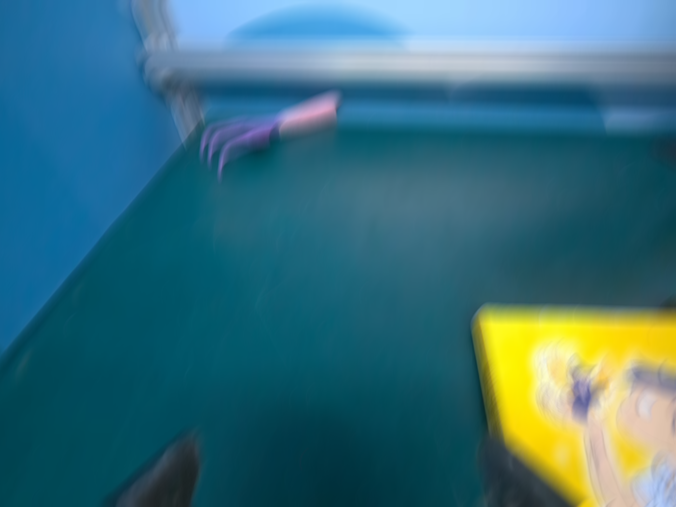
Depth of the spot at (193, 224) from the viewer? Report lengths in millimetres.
284 mm

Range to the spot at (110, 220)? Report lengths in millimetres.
353 mm

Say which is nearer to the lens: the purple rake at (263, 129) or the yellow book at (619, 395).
the yellow book

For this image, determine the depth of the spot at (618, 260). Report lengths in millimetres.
238 mm

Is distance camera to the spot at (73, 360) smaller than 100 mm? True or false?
false

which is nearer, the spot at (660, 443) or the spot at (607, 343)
the spot at (660, 443)

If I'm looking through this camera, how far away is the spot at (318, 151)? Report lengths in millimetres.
361 mm

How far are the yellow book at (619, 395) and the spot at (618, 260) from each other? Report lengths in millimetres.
130 mm

